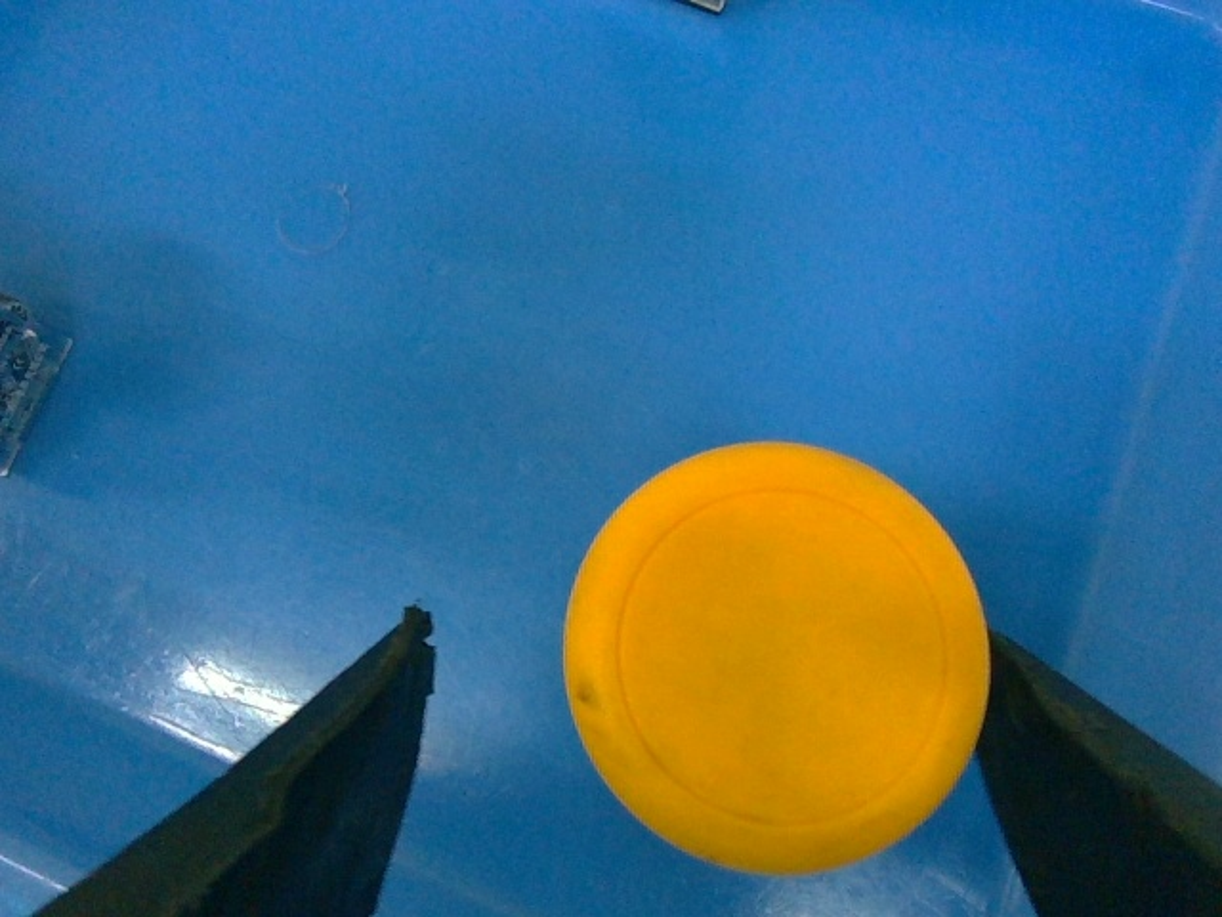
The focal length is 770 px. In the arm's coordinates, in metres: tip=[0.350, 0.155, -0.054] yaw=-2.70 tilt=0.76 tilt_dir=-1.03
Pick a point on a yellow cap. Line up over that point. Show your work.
Yellow cap: at (778, 656)
Spot straight below the gripper: (691, 650)
Gap right in the picture ≈ 0.008 m
Gap up in the picture ≈ 0.000 m
Picture right, in the arm's axes = (cos(yaw), sin(yaw)) = (cos(-2.70), sin(-2.70)) = (-0.904, -0.427)
Picture up, in the arm's axes = (-sin(yaw), cos(yaw)) = (0.427, -0.904)
Move = gap right * picture right + gap up * picture up = 0.008 * (-0.904, -0.427) + 0.000 * (0.427, -0.904) = (-0.007, -0.003) m
New position = tip + move = (0.350, 0.155) + (-0.007, -0.003) = (0.343, 0.152) m
Length of the move = sqrt((-0.007)^2 + (-0.003)^2) = 0.008 m
Lined up to begin with (within 0.02 m)? 0.008 < 0.02, so yes
